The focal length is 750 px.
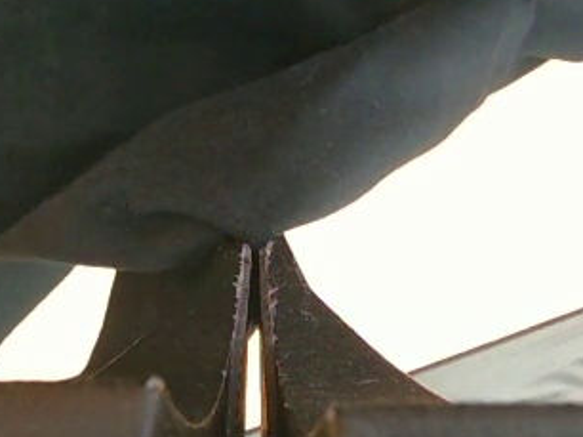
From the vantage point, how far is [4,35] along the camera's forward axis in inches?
8.29

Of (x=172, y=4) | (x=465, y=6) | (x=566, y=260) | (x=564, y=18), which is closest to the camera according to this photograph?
(x=172, y=4)

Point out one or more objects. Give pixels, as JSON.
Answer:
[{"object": "black cloth", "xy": [210, 159]}]

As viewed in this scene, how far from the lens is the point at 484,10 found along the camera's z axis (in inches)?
10.85

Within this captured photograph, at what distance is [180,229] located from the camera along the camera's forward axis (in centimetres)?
14.4

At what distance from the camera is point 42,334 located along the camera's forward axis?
0.269 meters

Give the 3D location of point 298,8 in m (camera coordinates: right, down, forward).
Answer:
(0.002, -0.072, 0.252)

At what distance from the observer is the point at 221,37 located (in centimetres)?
24.5

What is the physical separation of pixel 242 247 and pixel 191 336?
0.042 meters

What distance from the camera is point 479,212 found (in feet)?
1.184

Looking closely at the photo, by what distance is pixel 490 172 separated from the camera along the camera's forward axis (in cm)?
35.1

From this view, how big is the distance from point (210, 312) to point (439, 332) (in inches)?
12.04

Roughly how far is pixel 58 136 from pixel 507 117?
20.3cm

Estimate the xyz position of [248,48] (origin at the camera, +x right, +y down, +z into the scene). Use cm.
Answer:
(-1.5, -5.8, 25.2)

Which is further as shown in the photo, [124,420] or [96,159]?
[96,159]

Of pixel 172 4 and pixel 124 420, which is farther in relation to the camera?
pixel 172 4

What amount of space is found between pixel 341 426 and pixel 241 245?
0.099m

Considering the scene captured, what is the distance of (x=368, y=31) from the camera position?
26.8 cm
